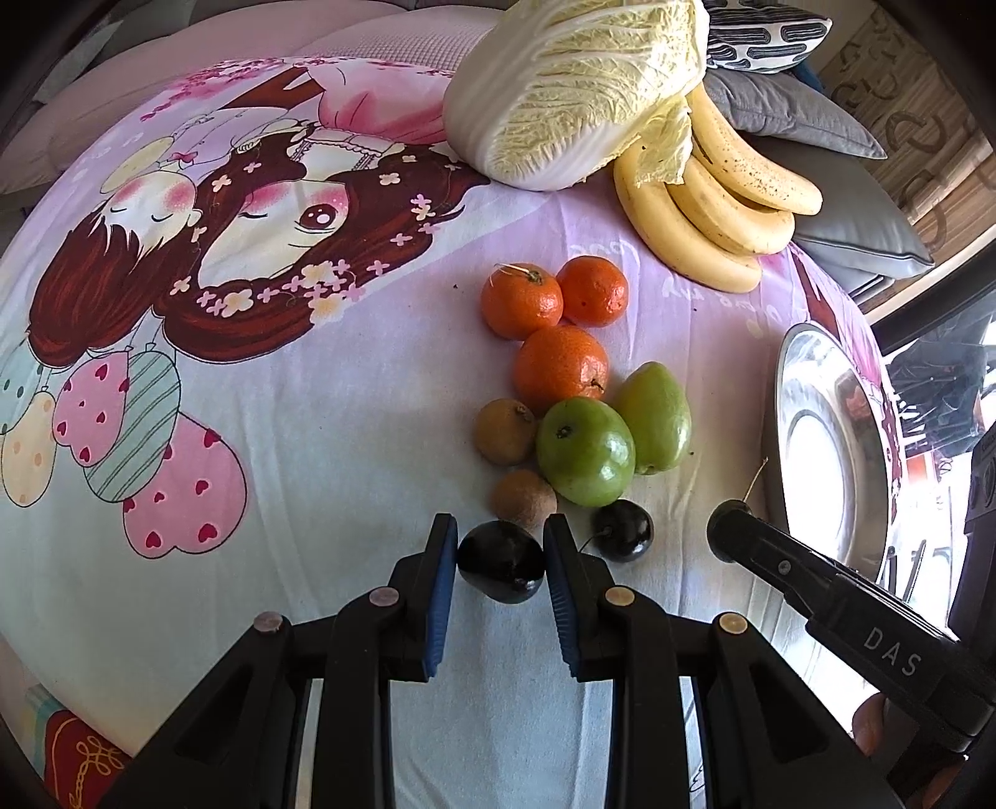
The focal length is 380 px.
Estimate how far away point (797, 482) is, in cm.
20.6
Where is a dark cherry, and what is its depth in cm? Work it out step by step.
Location: (501, 570)
Endpoints: (466, 535), (540, 587)
Size in the image = √((540 - 466)² + (587 - 535)²) = 90 px
Actual size ≈ 2.8 cm
Depth = focal length · actual size / size in the image = 380 · 2.8 / 90 = 11.8 cm
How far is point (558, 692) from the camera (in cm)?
12.9
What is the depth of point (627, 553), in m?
0.142
